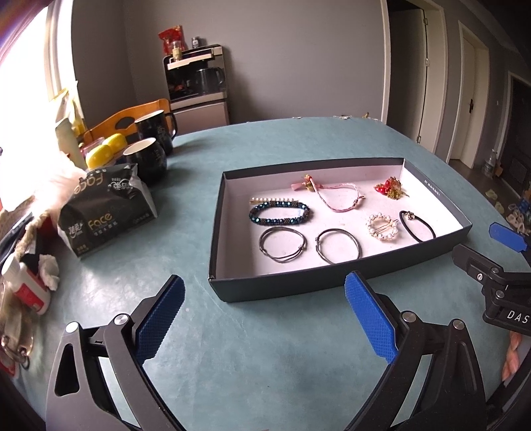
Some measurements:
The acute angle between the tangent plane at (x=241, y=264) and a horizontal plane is 1°.
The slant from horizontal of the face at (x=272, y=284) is 88°.
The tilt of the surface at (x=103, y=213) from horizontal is 79°.
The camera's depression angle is 41°.
